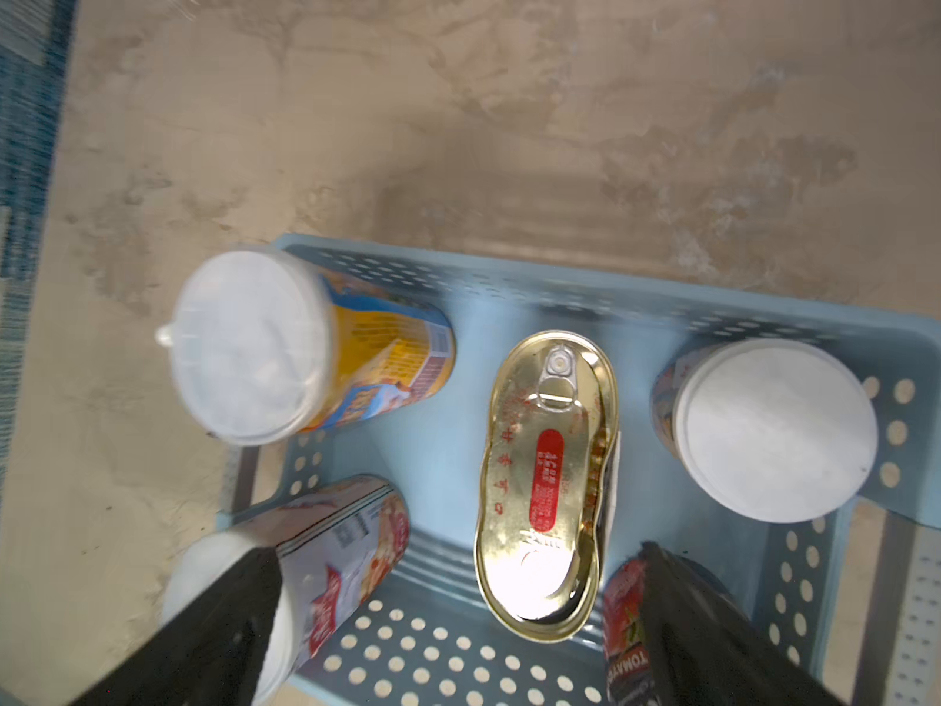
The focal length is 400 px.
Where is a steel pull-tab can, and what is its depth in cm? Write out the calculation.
Pixel: (552, 413)
Opposite edges: (481, 478), (603, 492)
Span in the image = √((603 - 481)² + (492 - 478)²) = 123 px
Actual span ≈ 6.1 cm
Depth = focal length × actual span / span in the image = 400 × 6.1 / 123 = 19.8 cm
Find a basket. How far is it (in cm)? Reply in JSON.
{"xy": [423, 648], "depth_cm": 22.7}
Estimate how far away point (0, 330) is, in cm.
39.2
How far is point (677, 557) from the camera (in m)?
0.23
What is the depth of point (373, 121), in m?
0.30
